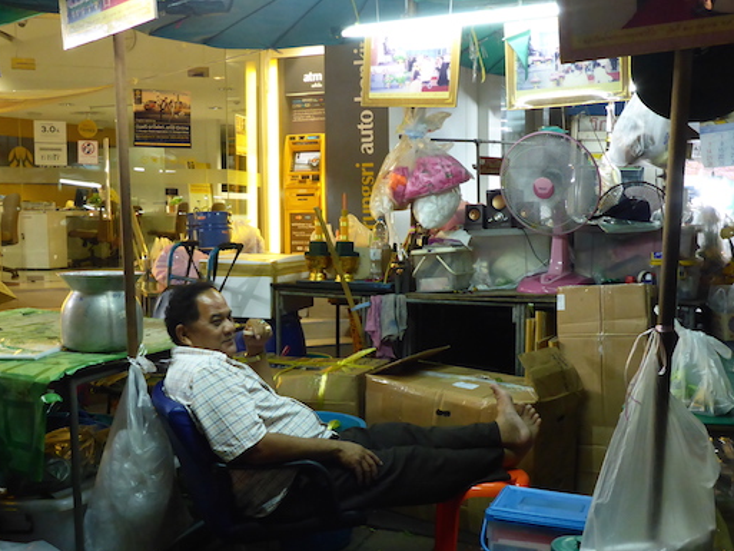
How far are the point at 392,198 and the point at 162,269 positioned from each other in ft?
6.31

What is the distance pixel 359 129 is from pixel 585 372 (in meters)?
5.72

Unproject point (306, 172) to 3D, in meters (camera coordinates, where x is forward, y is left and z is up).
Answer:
(9.61, 0.79, 1.35)

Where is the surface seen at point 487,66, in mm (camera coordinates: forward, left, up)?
(7340, -1197, 2074)

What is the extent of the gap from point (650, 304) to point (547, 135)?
1.09 m

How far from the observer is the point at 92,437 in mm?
3029

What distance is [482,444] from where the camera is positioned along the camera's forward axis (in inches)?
111

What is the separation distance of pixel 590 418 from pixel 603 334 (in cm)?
45

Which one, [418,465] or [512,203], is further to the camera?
[512,203]

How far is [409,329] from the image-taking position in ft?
16.2

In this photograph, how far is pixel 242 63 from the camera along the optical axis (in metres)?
10.5

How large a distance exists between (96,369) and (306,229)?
23.6 feet

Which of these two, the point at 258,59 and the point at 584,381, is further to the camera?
the point at 258,59

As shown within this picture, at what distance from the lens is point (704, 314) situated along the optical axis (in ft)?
13.4

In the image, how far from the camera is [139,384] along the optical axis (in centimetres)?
264

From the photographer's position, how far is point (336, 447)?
2.50m

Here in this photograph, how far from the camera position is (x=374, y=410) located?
12.2 ft

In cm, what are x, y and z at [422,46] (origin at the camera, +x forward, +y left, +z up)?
(456, -34, 141)

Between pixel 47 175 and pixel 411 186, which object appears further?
pixel 47 175

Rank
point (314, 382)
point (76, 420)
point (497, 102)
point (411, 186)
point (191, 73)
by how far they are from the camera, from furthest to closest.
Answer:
point (191, 73), point (497, 102), point (411, 186), point (314, 382), point (76, 420)

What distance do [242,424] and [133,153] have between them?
12419 millimetres

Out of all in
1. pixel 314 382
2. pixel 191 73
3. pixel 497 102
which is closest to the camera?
pixel 314 382

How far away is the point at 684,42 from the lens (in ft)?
4.71
